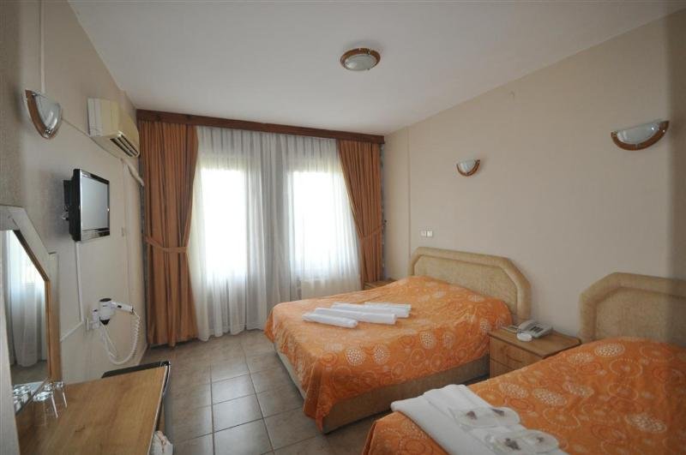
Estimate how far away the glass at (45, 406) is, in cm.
102.8
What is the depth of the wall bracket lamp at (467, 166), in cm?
319.6
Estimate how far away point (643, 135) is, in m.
1.89
